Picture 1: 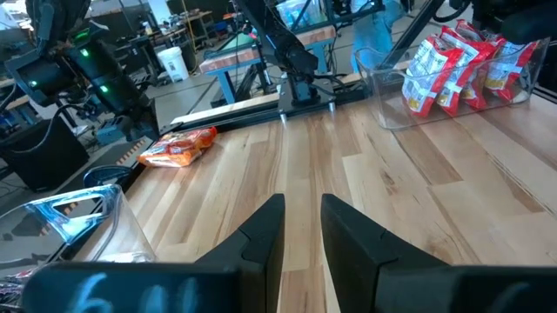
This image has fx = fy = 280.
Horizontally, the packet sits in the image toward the right.
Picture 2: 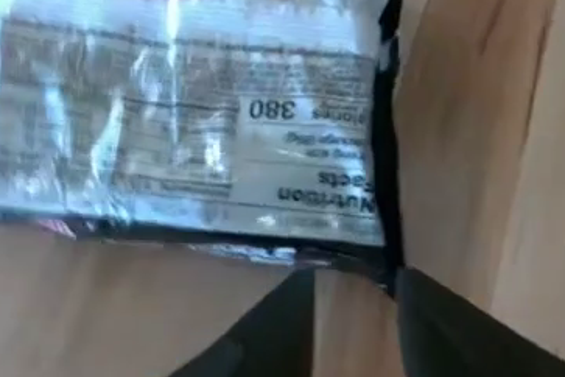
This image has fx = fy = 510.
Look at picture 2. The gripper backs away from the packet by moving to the right.
